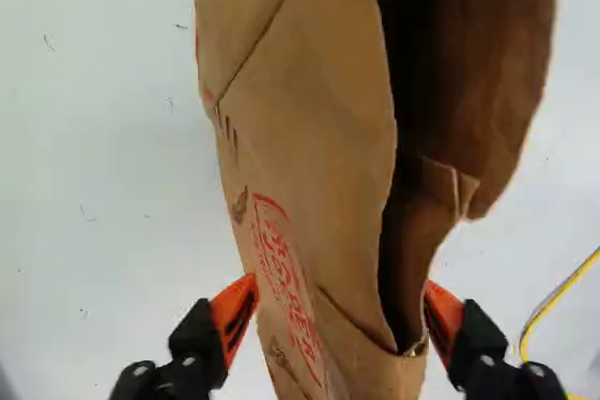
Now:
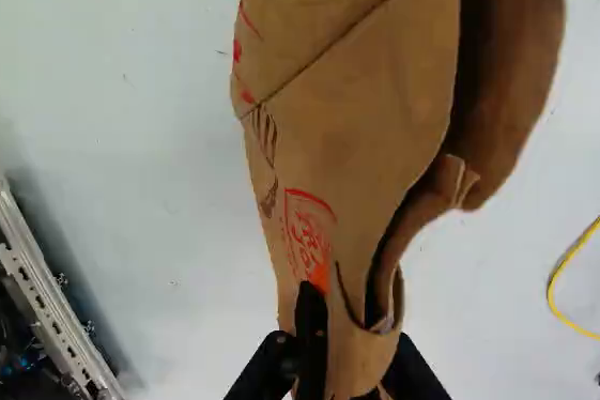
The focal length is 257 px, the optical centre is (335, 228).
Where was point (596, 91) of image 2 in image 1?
[594, 140]
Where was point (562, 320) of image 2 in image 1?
hidden
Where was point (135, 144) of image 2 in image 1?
[43, 125]
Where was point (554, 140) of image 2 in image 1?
[548, 186]
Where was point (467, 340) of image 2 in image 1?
[436, 389]
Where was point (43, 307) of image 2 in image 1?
out of view
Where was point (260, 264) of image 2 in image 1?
[203, 295]
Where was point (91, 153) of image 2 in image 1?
out of view
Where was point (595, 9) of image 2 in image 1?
out of view
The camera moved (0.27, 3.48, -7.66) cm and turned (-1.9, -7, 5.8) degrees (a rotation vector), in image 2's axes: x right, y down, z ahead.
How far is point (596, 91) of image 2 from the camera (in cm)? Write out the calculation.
In image 1: (594, 140)
Lens distortion: too large to triangulate
Depth by eye ≈ 42.6 cm
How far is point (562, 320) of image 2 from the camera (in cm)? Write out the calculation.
In image 1: hidden, so can't triangulate
Depth by eye ≈ 59.2 cm
